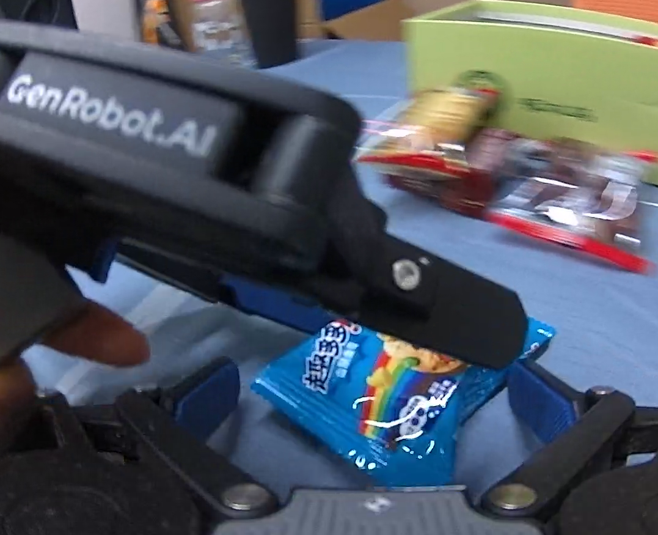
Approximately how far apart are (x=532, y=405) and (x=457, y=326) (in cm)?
4.3

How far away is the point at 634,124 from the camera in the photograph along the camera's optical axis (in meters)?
0.24

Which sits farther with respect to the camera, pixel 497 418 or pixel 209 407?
pixel 497 418

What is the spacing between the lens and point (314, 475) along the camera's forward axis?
13.1 centimetres

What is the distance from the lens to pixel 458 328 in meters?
0.09

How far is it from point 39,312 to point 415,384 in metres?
0.10

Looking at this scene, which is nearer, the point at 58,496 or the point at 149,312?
the point at 58,496

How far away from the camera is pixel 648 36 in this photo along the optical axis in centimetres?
30.2

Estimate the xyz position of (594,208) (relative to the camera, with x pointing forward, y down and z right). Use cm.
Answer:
(19.7, -2.9, 13.1)

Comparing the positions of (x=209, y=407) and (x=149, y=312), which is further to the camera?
(x=149, y=312)

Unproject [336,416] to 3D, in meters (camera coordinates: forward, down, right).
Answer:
(0.131, 0.044, 0.002)

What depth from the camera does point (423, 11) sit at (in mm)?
877

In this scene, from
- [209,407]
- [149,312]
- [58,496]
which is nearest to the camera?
[58,496]

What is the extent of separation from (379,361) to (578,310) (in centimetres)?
9.2

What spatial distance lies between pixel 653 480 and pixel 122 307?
0.22m

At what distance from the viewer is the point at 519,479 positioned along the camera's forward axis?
0.194 ft

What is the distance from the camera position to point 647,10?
1.760 ft

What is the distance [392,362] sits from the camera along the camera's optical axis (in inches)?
5.22

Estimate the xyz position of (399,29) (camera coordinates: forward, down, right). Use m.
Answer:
(0.803, -0.470, 0.129)

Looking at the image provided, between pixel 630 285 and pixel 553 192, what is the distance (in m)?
0.07

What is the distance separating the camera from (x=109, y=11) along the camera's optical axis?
0.78 metres

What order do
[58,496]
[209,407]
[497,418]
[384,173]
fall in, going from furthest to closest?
[384,173] > [497,418] > [209,407] > [58,496]

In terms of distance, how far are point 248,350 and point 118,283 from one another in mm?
97
